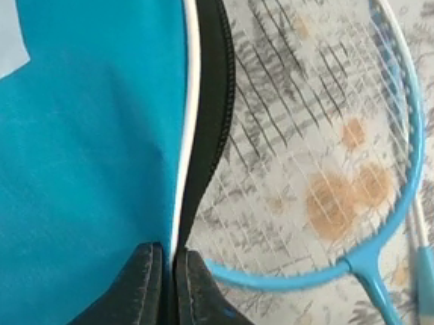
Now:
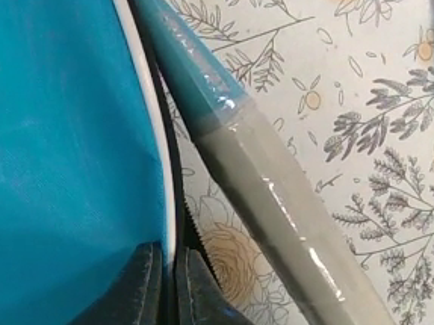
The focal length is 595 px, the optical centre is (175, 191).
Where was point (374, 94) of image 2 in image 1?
[355, 313]
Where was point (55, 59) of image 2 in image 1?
out of view
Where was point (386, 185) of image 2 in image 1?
out of view
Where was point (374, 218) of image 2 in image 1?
out of view
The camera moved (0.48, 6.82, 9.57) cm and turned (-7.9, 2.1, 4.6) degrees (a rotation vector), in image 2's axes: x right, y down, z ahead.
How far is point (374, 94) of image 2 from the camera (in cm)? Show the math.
Same point in image 1: (355, 313)
Lens distortion: small
With the camera's turn undone = (355, 313) rotated by (7.9, -2.1, -4.6) degrees = (334, 215)
Parallax in y = 215 - 94 = 121 px
Pixels from centre = 215 - 191 = 24 px
Depth = (focal length * move down - pixels from centre * move ahead) / parallax = (595 * 6.82 - 24 * 9.57) / 121 = (4057.9 - 229.68) / 121 = 3828.22 / 121 = 31.6 cm
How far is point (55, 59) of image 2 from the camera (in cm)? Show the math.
Same point in image 1: out of view, so can't triangulate
Depth by eye ≈ 15.0 cm
